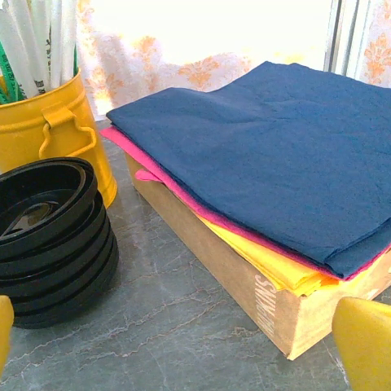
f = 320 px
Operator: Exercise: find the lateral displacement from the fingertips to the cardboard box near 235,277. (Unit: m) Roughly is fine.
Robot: Right 0.03 m.
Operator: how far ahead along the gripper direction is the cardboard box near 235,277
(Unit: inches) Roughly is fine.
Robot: Approximately 3 in.
